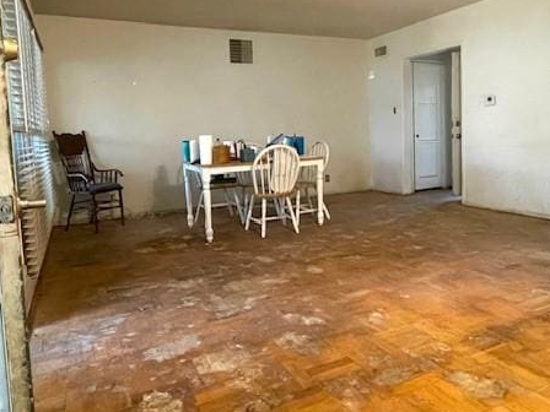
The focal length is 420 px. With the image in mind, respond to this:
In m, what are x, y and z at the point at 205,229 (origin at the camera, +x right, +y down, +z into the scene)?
(-0.67, 0.22, 4.23)

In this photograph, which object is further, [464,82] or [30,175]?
[464,82]

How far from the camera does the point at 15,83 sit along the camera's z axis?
8.05 ft

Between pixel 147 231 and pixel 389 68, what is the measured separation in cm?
412

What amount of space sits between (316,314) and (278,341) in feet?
1.09

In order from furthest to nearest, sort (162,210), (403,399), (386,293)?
(162,210) > (386,293) > (403,399)

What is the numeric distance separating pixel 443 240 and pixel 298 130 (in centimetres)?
318

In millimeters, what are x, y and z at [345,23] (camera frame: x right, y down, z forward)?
(949, -2444, 5475)

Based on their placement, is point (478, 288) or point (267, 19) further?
point (267, 19)

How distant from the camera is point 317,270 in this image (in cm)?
296

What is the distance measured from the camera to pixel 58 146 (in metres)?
4.73

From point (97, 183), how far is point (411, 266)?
3532mm

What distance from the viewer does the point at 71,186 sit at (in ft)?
15.1

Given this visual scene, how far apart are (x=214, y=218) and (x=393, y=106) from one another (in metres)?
3.17

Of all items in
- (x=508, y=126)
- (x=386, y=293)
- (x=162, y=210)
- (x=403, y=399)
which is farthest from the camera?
(x=162, y=210)

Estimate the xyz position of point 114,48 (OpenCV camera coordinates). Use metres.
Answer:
(-1.93, -1.91, 5.07)

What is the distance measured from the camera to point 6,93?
80cm

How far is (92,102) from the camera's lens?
5.05 m

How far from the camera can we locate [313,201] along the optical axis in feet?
19.1

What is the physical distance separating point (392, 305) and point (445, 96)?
5.05 meters

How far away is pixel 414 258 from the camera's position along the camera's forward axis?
3.15 metres

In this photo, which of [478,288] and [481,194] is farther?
[481,194]

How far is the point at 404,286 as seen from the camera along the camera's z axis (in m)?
2.59
